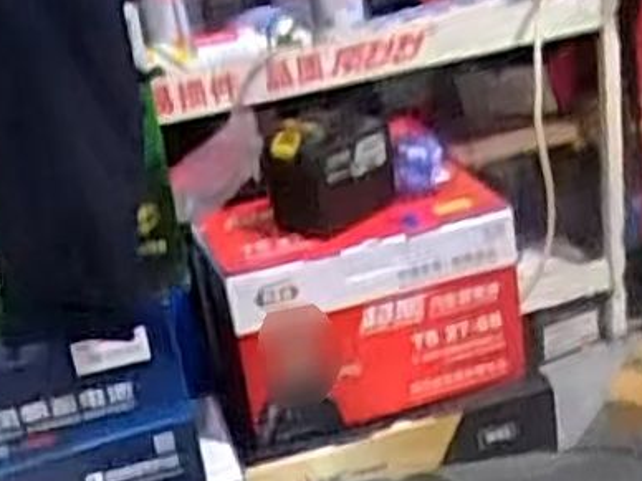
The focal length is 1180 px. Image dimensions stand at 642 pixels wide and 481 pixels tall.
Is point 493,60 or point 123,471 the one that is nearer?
point 123,471

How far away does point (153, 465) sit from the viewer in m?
1.028

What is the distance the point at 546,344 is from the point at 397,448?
0.429 meters

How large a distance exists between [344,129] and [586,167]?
46.8 cm

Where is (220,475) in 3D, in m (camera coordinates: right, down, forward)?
(-0.091, 0.214, 1.069)

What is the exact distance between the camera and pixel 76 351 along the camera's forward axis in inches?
37.97

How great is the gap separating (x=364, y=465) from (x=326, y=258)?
8.36 inches

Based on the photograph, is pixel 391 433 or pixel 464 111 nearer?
pixel 391 433

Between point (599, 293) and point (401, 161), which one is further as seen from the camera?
point (599, 293)

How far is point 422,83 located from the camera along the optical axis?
1.260 m

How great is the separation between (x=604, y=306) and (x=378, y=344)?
0.504 metres

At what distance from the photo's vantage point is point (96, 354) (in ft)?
3.186

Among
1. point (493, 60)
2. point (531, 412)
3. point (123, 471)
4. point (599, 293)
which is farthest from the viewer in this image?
point (599, 293)

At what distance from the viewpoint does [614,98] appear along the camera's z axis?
4.252 feet

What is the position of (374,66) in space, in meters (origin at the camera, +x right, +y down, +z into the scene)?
(0.056, -0.179, 1.222)

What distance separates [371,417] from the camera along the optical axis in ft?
3.628

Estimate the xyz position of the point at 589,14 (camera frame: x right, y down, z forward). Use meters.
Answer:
(0.279, -0.235, 1.219)

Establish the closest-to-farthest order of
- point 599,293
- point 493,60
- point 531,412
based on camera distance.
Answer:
point 531,412 < point 493,60 < point 599,293

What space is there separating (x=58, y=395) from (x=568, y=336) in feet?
2.426

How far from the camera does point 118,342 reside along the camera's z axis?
969 mm

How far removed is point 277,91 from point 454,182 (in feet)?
0.713

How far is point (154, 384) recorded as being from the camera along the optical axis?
1.045 m

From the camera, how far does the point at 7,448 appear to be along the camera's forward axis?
3.213ft
